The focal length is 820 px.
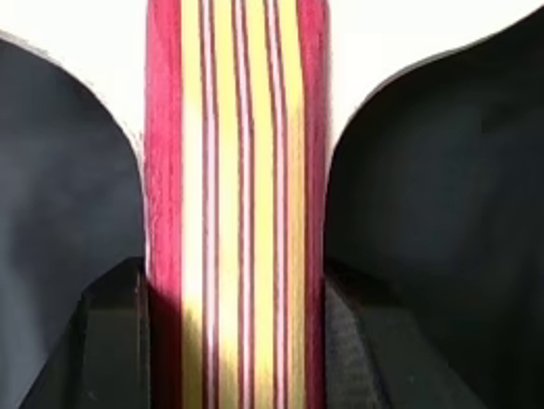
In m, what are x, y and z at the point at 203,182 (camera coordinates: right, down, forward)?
(-0.010, -0.003, 0.119)

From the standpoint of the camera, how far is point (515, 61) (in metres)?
0.165

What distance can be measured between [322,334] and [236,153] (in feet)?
0.098

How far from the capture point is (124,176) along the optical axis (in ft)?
0.506

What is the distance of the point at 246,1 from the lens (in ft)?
0.417

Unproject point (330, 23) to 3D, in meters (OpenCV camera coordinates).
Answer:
(0.009, -0.028, 0.131)

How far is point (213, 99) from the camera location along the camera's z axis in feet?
0.400

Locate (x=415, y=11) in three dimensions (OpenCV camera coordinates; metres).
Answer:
(0.023, -0.031, 0.134)

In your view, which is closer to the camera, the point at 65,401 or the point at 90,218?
the point at 65,401

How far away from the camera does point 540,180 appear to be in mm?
162

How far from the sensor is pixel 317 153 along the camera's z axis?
0.405 ft

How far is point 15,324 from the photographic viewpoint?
0.151 m

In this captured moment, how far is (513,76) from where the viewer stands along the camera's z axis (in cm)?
16.5

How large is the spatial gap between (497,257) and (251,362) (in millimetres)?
64

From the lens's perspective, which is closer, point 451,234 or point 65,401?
point 65,401

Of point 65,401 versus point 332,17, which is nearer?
point 65,401

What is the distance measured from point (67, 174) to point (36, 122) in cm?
1.1

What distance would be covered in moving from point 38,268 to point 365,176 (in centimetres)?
6.5

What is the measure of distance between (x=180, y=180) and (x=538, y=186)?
0.255 feet

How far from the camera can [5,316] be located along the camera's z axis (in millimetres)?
151
